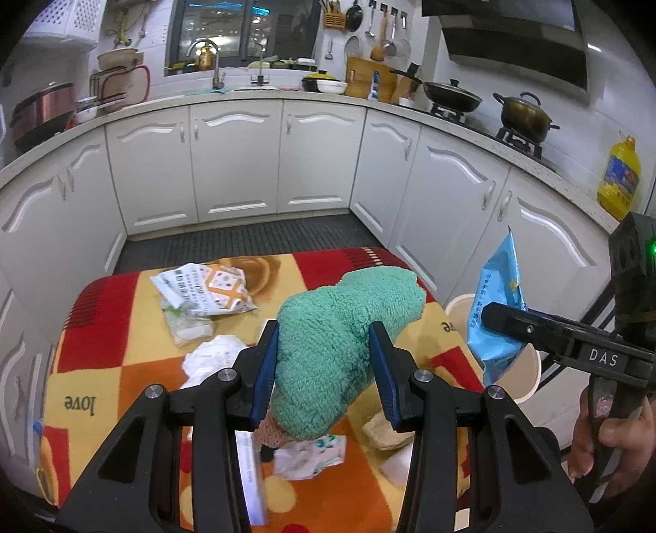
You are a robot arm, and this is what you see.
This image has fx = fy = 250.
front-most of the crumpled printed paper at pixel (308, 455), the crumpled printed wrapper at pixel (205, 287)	The crumpled printed paper.
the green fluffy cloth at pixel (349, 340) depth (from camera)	0.106 meters.
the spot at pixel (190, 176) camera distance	1.080 meters.
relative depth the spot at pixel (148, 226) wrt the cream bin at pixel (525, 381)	0.770 meters.
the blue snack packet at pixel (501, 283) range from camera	0.148 meters.
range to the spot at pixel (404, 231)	1.123 meters.
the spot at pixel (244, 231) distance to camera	1.345 meters.
